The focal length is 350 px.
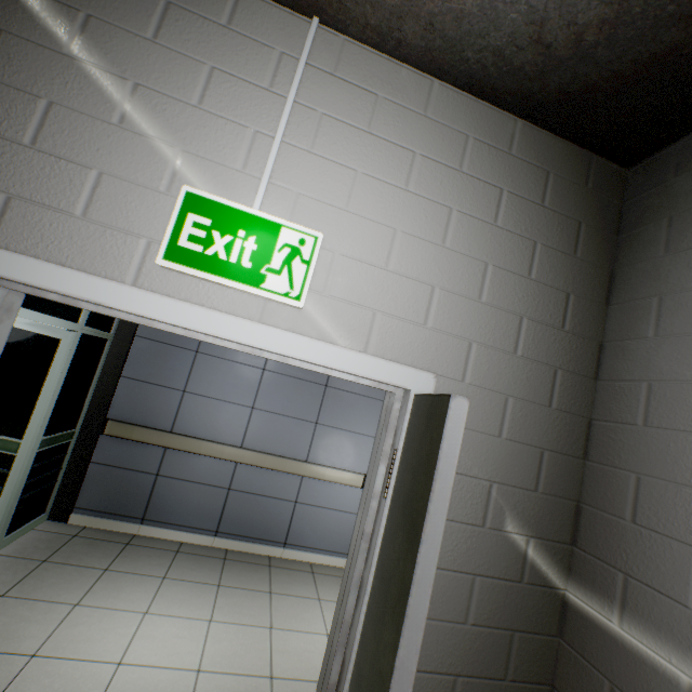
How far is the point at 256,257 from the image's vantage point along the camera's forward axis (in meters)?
1.16

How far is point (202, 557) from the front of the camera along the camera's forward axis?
371 cm

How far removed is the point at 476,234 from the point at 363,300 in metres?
0.56

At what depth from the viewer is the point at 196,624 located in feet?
9.00

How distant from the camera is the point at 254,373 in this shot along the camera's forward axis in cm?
429

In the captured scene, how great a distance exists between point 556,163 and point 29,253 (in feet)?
6.57

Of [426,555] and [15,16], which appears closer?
[426,555]

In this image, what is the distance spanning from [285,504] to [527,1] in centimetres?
455

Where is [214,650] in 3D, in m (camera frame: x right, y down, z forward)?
(-0.96, 2.24, 2.54)

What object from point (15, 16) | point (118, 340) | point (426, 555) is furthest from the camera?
point (118, 340)

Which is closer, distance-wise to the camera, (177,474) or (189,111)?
(189,111)

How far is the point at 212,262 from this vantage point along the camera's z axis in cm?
112

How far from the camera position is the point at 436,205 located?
1.36 meters

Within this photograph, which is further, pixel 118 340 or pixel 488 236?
pixel 118 340

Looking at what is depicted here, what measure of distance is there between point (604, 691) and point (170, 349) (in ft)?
14.1

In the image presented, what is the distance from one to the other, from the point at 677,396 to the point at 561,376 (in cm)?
35

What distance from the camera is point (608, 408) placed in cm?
138

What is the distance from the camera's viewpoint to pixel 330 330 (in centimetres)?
122

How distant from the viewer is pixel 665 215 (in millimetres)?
1375

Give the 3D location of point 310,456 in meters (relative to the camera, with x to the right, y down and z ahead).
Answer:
(-0.44, 1.39, 4.35)

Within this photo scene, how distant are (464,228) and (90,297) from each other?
4.36ft

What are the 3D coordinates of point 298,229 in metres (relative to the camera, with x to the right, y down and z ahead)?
(-0.16, -0.40, 1.20)

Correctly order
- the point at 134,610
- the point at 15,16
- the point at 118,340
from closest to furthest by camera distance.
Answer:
the point at 15,16 → the point at 134,610 → the point at 118,340
